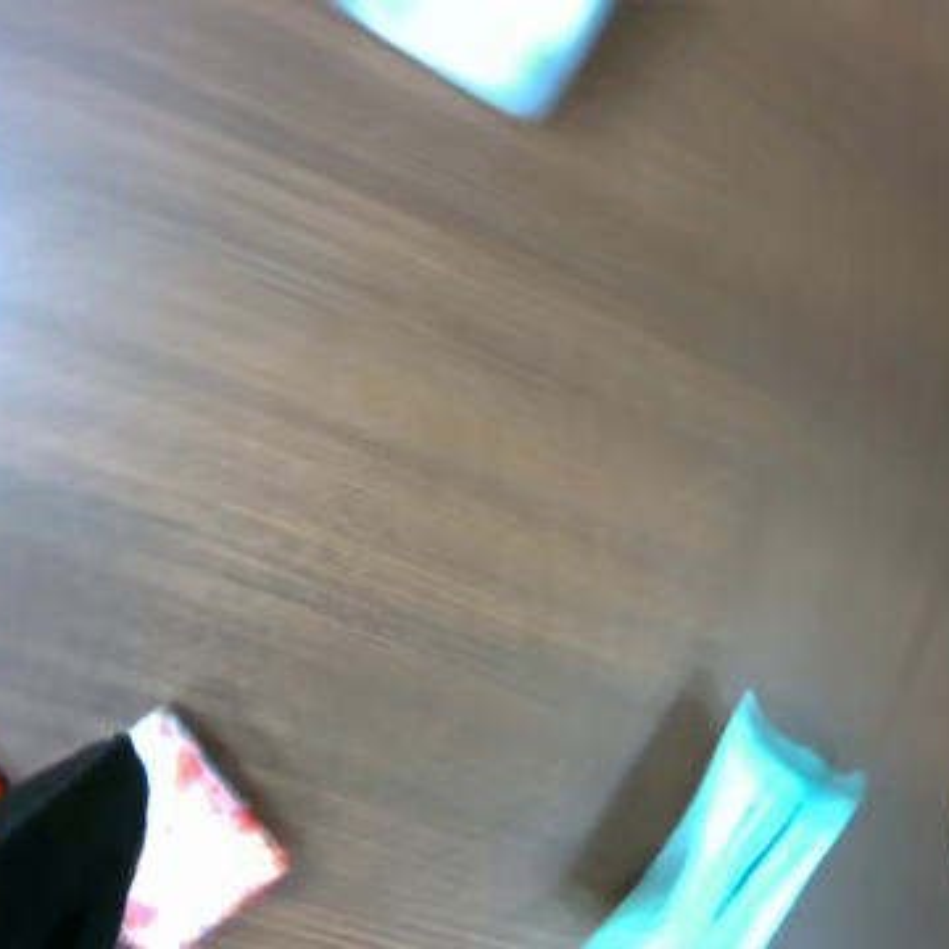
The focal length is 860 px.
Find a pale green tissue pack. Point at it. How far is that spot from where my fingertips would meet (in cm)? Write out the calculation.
Where the fingertips would meet: at (549, 785), depth: about 9.5 cm
Pale green tissue pack: at (773, 807), depth: about 36.9 cm
Forward = object depth - fingertip depth = 36.9 - 9.5 = 27.4 cm
Right of the fingertips: about 9.6 cm
Down from the fingertips: about 11.1 cm
Straight-line distance = sqrt(forward^2 + right^2 + down^2) = sqrt(27.4^2 + 9.6^2 + 11.1^2) = 31.1 cm
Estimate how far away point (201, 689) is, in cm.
33.4
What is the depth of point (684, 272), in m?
0.407
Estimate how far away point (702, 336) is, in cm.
40.7
